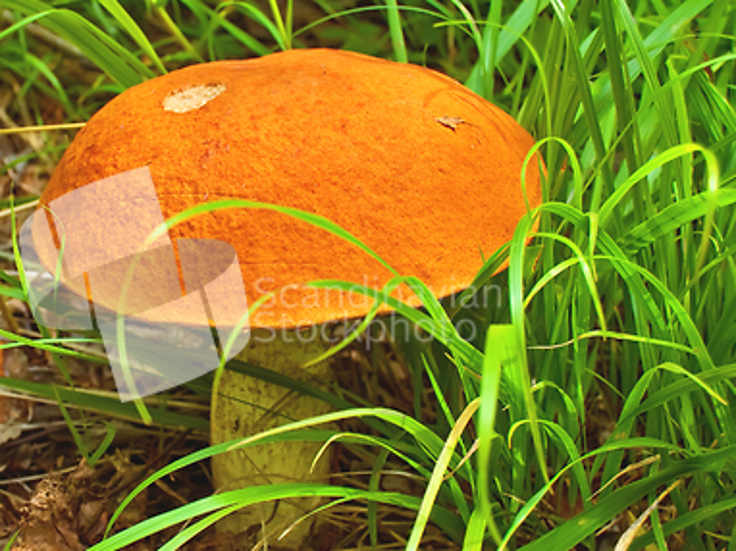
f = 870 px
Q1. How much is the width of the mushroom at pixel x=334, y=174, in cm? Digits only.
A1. 11.7

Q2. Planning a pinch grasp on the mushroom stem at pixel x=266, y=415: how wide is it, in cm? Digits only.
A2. 3.6

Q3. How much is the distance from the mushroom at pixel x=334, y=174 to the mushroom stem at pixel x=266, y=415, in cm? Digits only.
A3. 8.9

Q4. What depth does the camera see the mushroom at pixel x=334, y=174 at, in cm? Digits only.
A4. 20.0

